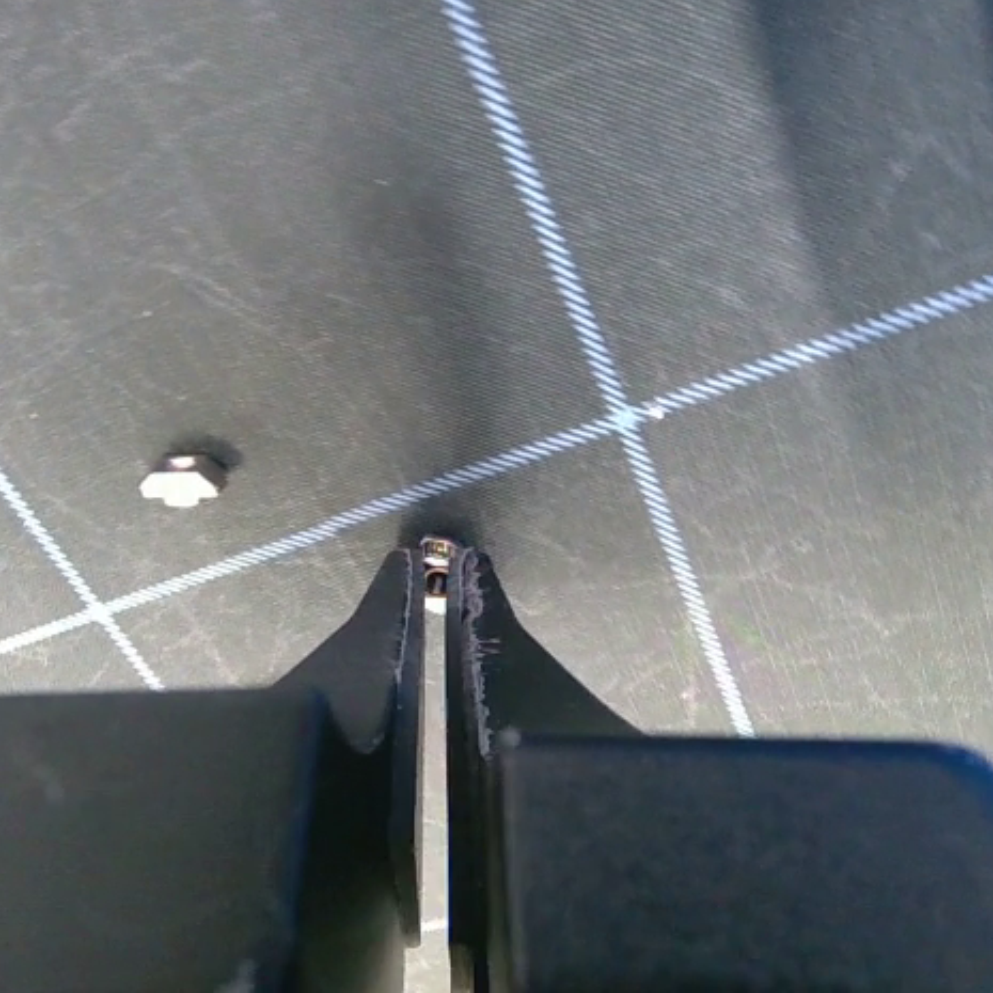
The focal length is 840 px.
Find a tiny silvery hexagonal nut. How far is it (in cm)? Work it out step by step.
Location: (180, 481)
Endpoints: (144, 481), (225, 481)
Size in the image = 225 − 144 = 81 px
Real size ≈ 1.4 cm
Distance = focal length × real size ÷ size in the image = 840 × 1.4 ÷ 81 = 14.5 cm
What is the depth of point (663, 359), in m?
0.13
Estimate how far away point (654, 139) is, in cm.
11.4
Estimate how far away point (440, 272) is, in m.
0.13
